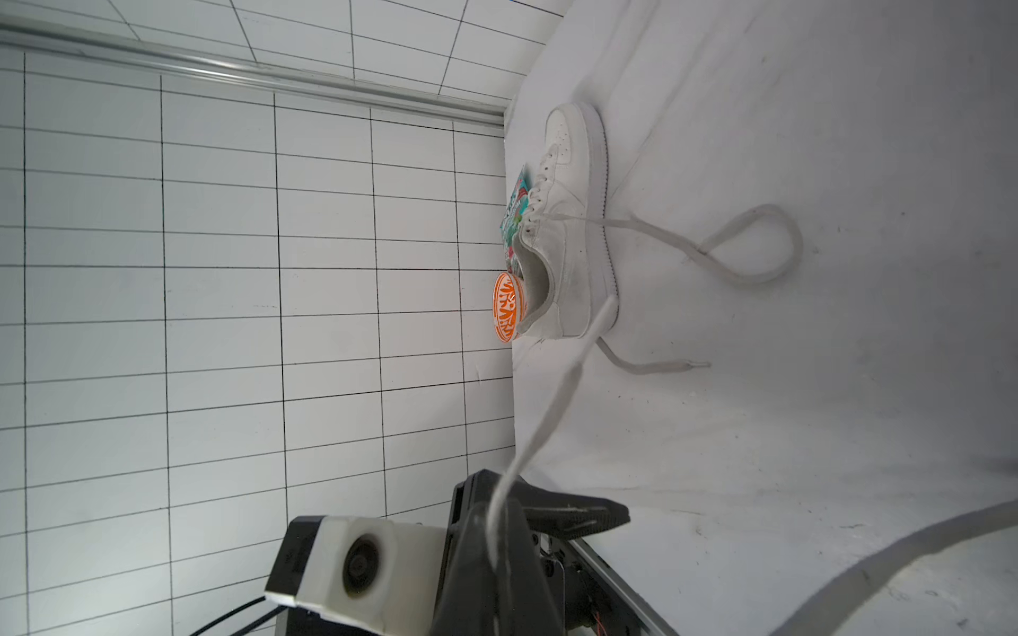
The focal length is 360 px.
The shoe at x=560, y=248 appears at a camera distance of 40.4 centimeters.
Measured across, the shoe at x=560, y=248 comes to 9.3 centimeters.
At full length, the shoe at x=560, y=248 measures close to 26.7 centimeters.
